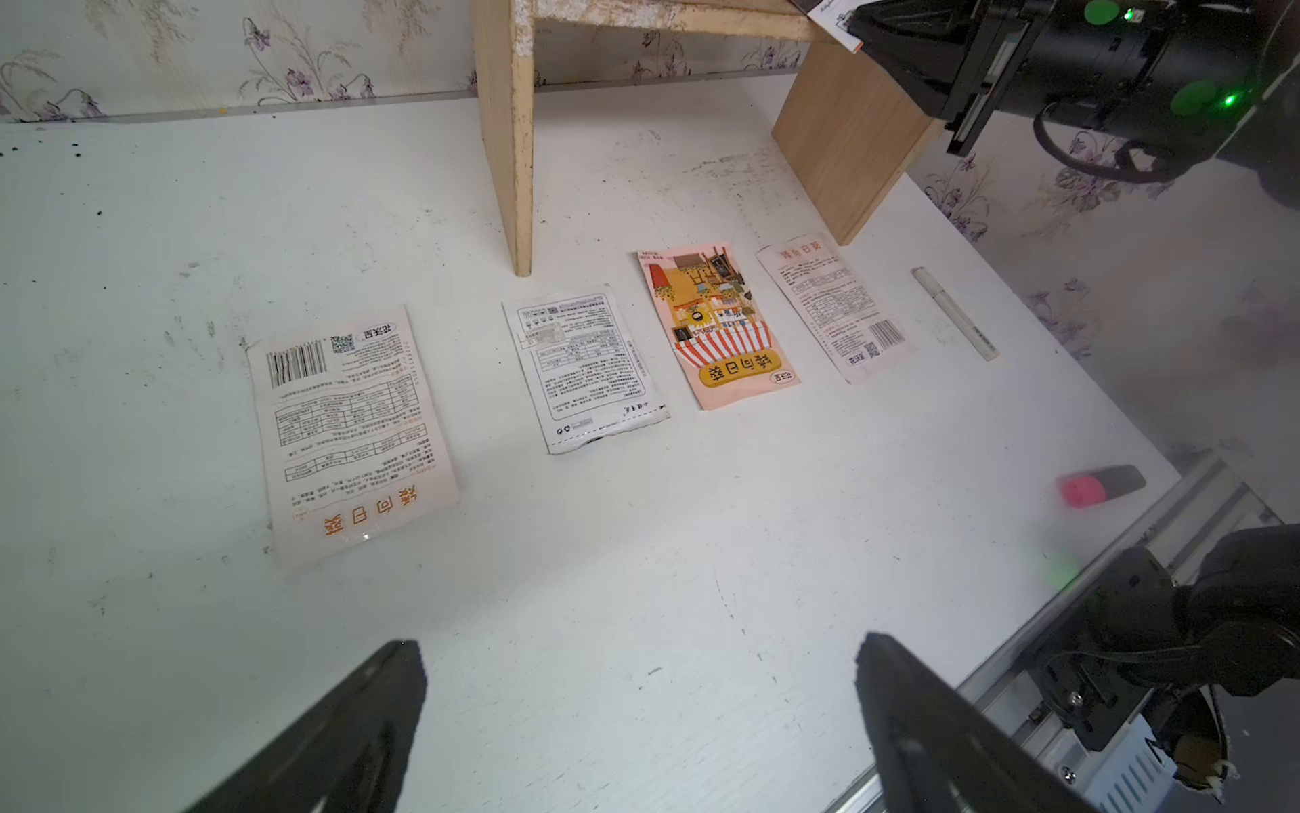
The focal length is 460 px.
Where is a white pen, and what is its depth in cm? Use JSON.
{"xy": [955, 314], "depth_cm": 53.7}
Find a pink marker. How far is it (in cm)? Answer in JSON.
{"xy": [1098, 486], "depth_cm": 44.9}
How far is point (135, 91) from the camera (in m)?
0.43
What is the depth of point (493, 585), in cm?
30.9
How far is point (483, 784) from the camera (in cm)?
26.3
